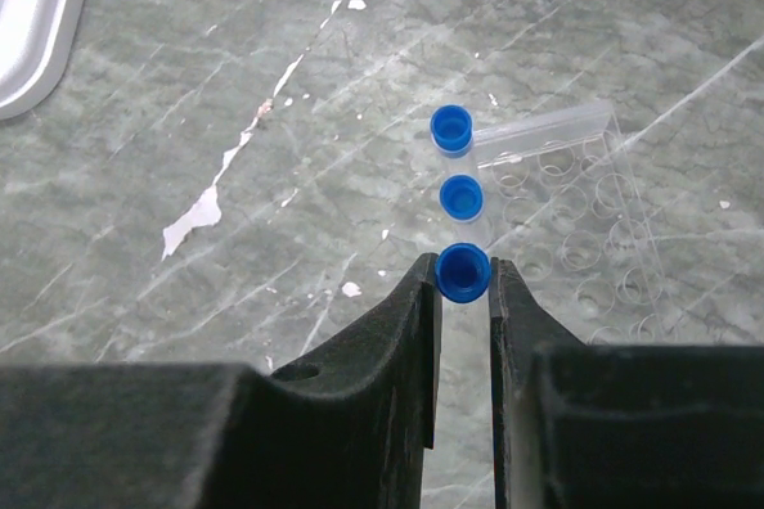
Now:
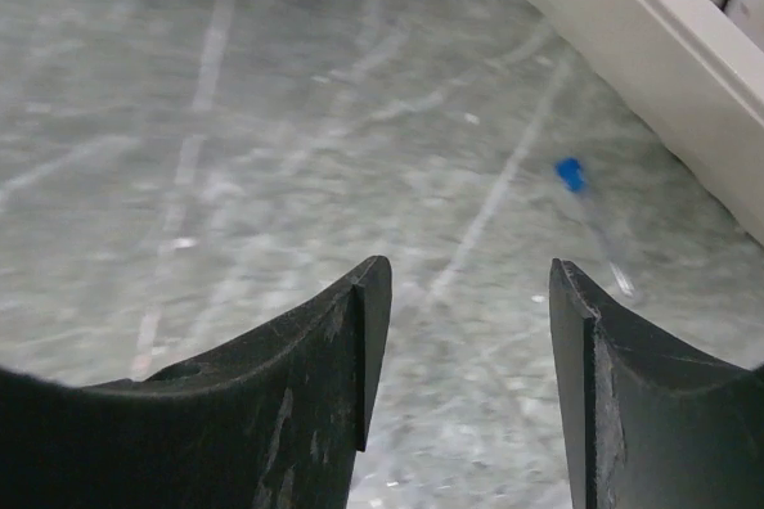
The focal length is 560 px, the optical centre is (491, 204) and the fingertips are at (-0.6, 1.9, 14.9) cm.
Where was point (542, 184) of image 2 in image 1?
out of view
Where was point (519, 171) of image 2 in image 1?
[748, 63]
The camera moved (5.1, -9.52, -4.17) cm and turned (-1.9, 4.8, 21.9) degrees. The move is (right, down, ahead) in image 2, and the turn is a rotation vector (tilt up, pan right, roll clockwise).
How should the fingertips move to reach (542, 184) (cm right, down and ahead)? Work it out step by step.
Match in image 1: out of view, so can't triangulate
Estimated depth ≈ 31.4 cm
Right of the camera = (x - centre x) * depth / focal length = (542 - 491) * 31.4 / 560 = 2.9 cm
Down from the camera = (y - centre y) * depth / focal length = (184 - 204) * 31.4 / 560 = -1.1 cm
From the fingertips = (right, down, depth) - fingertips = (2.9, -1.1, 31.4) - (-0.6, 1.9, 14.9) = (3.5, -3.0, 16.5) cm
Between the fingers? no
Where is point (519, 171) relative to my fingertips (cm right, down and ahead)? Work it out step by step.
Match in image 1: (748, 63)
Lens distortion: small
Without the rotation = (748, 63) rotated by (1.9, -4.8, -21.9) degrees = (625, -28)
Disparity in y = -28 - 171 = -199 px
Pixels from centre = -28 - 204 = -232 px
Depth = (focal length * move down - pixels from centre * move ahead) / disparity = (560 * (-9.52) - (-232) * (-4.17)) / (-199) = (-5331.2 - 967.44) / (-199) = -6298.64 / (-199) = 31.7 cm
Right of the camera = (x - centre x) * depth / focal length = (519 - 491) * 31.7 / 560 = 1.6 cm
Down from the camera = (y - centre y) * depth / focal length = (171 - 204) * 31.7 / 560 = -1.9 cm
From the fingertips = (right, down, depth) - fingertips = (1.6, -1.9, 31.7) - (-0.6, 1.9, 14.9) = (2.2, -3.8, 16.8) cm
Between the fingers? no
